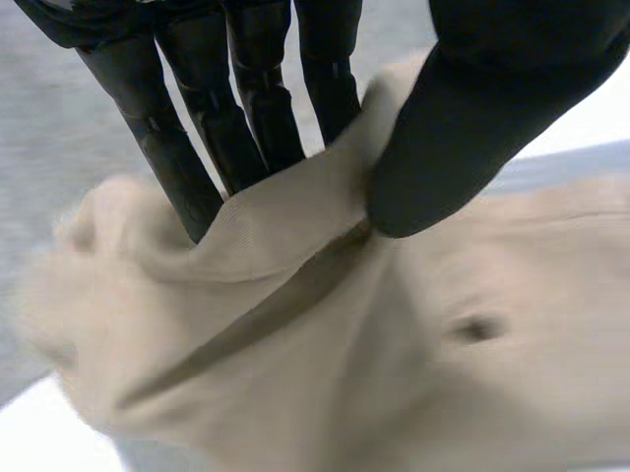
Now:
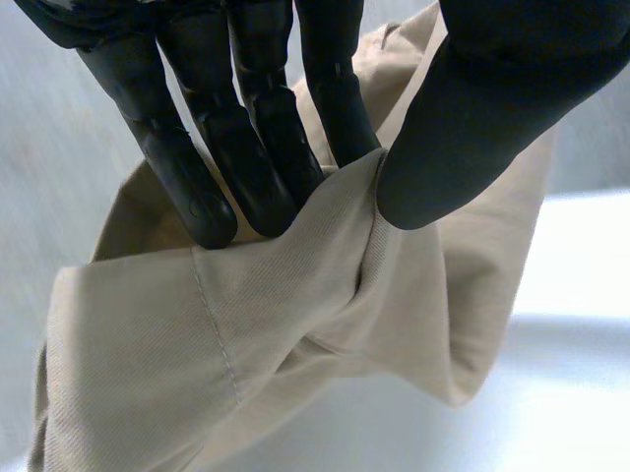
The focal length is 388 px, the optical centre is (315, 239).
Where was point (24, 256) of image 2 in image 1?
out of view
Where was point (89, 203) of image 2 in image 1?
out of view
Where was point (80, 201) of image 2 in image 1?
out of view
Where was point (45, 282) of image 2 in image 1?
out of view
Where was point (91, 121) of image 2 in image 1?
out of view
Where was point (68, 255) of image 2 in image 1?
out of view
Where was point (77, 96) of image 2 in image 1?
out of view
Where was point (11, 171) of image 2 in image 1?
out of view
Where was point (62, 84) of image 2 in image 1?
out of view
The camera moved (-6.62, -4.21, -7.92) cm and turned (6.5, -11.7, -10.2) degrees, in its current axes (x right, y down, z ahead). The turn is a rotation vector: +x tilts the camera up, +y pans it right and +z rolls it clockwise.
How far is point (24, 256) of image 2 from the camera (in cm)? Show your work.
In image 1: out of view, so can't triangulate
Depth by eye ≈ 54.9 cm
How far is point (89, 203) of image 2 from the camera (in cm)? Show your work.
In image 1: out of view, so can't triangulate
Depth by eye ≈ 58.4 cm
